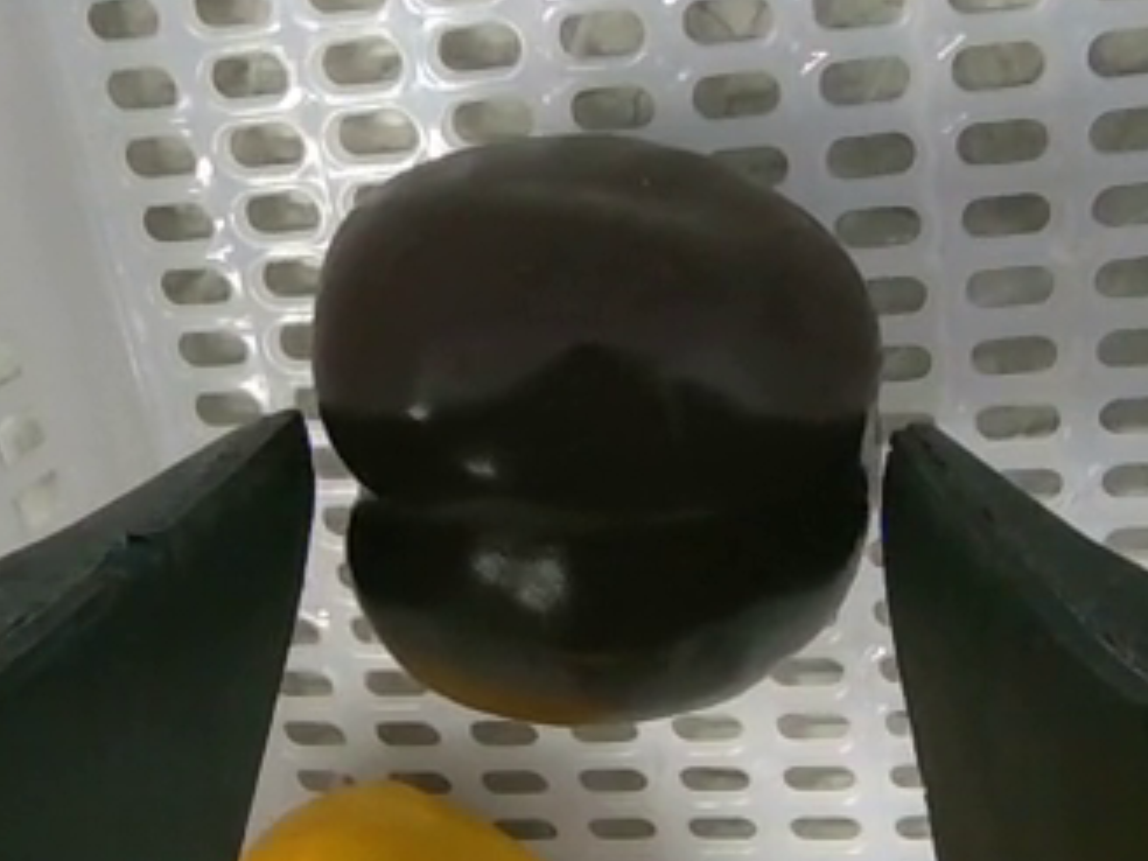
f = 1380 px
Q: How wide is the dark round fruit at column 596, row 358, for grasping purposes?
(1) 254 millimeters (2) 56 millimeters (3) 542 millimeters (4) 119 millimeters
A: (2)
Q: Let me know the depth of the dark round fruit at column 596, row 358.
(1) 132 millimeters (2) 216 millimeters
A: (1)
